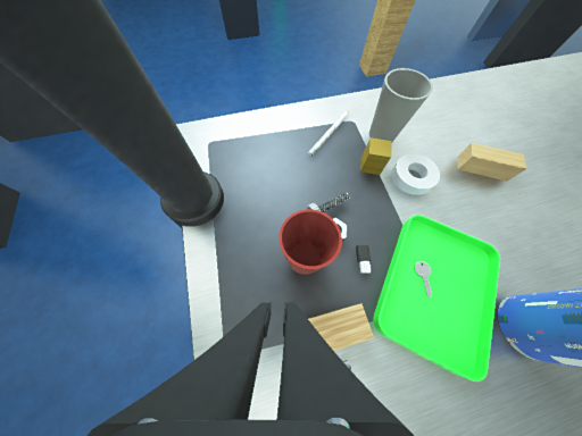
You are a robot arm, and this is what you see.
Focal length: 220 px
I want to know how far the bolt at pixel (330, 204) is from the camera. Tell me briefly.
In camera coordinates, the bolt at pixel (330, 204) has a depth of 0.330 m.
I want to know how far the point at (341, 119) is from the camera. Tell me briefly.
In camera coordinates, the point at (341, 119) has a depth of 0.420 m.
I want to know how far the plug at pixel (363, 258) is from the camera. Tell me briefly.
In camera coordinates, the plug at pixel (363, 258) has a depth of 0.304 m.
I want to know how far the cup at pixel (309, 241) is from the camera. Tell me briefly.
In camera coordinates, the cup at pixel (309, 241) has a depth of 0.314 m.
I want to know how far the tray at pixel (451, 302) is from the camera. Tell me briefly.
In camera coordinates, the tray at pixel (451, 302) has a depth of 0.291 m.
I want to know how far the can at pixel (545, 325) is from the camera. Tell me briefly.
In camera coordinates, the can at pixel (545, 325) has a depth of 0.230 m.
